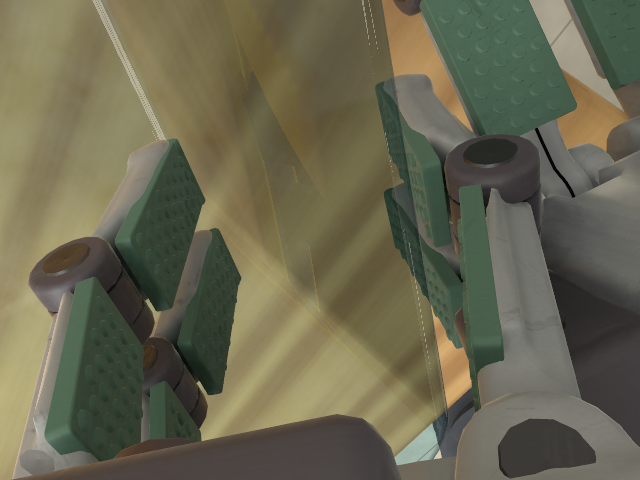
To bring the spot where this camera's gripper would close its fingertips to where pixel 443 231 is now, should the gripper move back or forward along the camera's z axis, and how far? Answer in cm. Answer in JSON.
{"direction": "back", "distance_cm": 3.2}

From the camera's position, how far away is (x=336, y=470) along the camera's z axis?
0.027 meters

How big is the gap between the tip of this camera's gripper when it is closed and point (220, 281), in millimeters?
30

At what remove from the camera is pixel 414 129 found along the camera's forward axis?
106 mm

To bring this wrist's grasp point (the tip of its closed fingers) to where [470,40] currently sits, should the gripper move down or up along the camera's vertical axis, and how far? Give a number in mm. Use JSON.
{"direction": "up", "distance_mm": 36}

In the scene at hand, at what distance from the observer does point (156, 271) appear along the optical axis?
0.356 feet

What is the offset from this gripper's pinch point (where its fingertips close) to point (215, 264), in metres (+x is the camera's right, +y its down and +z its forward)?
(-0.025, 0.011, 0.010)

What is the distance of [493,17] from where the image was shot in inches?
4.16

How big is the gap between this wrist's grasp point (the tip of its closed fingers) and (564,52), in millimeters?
1030

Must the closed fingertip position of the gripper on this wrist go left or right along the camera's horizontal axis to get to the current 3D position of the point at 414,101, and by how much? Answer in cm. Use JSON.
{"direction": "right", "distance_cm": 2.5}

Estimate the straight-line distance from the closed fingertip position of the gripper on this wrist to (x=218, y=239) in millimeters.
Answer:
31

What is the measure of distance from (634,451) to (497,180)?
0.157 ft

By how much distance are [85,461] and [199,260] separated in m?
0.077

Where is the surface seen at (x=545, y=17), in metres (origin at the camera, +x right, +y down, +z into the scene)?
(0.409, -0.403, 0.946)

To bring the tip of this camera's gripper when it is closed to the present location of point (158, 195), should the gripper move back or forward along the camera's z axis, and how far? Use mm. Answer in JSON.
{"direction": "back", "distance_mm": 19}

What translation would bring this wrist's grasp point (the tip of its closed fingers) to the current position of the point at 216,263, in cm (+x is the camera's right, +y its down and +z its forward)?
(-2.5, 1.1, 1.0)

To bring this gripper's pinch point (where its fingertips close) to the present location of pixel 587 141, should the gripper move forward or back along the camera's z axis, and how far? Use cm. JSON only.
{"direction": "forward", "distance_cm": 12.9}

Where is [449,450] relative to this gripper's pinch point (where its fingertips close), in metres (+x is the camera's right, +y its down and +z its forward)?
(0.182, 0.293, 0.578)

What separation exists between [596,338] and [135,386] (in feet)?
0.245

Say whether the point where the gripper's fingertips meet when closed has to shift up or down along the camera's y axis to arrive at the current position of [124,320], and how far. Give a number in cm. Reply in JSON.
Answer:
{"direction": "down", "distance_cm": 2.0}
